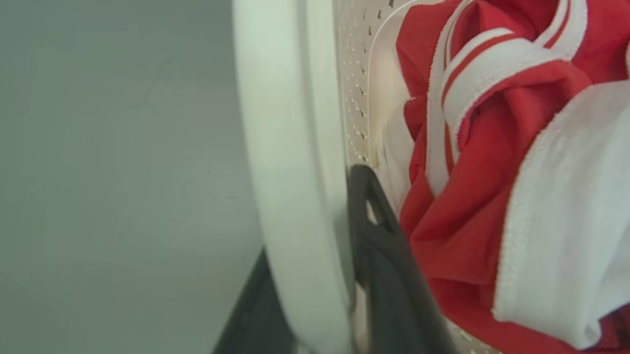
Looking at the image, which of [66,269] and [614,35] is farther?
[66,269]

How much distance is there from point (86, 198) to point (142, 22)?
117 millimetres

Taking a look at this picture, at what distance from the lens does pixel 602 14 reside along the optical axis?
0.453 ft

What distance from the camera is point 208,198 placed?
0.770 feet

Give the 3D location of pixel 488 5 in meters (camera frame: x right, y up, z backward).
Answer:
(0.072, 0.071, -0.148)

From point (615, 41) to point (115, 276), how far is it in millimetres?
280

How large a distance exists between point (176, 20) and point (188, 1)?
0.015 m

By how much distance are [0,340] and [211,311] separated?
0.420 ft

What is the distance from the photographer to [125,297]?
23.0 centimetres

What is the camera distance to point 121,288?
23.0 centimetres

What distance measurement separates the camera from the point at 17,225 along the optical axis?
9.22 inches

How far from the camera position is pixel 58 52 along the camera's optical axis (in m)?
0.242

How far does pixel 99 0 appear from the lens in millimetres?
243

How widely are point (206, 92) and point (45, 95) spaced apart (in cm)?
10.2

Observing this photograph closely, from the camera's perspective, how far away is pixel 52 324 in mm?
229

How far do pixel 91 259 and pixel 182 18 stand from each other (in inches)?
6.30

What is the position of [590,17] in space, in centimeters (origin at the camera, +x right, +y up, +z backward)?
(11.0, 6.3, -13.8)

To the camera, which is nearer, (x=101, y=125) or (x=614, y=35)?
(x=614, y=35)

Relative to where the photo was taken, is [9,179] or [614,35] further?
[9,179]

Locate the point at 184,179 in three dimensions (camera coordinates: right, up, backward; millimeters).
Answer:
(-80, -1, -236)

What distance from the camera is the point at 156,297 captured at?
0.230 metres
